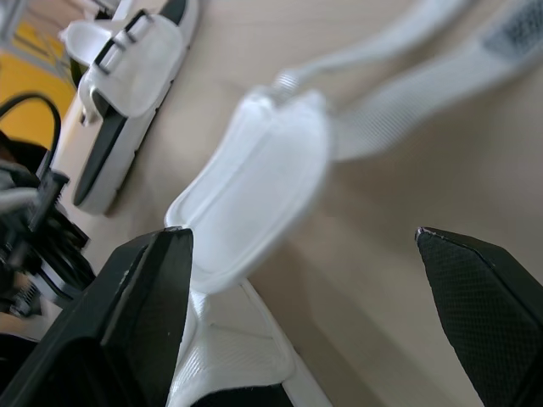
Give the depth of the spot at pixel 489,332 relative to the camera.
1: 6.6 cm
2: 3.4 cm
1
Between the spot at pixel 489,332 and the spot at pixel 515,358, how far is it?
0.7 cm.
I want to know how far the spot at pixel 419,230 is from the camera.
1: 9.9 cm
2: 21.6 cm
3: 47.0 cm
4: 102.3 cm
1
Estimate how far from the lens the spot at pixel 176,15 is.
1: 35.5 cm
2: 10.1 cm
3: 5.4 cm
4: 18.9 cm
1
is the camera less than 4 cm away from the spot at pixel 515,358
1: Yes
2: No
2
how far away is the spot at pixel 48,262 from the camera in this shot
1: 11.1 cm
2: 3.0 cm
3: 21.5 cm
4: 5.7 cm
3
Which is farther from the spot the photo was taken from, the spot at pixel 475,253 or the spot at pixel 351,372?
1: the spot at pixel 475,253
2: the spot at pixel 351,372
2
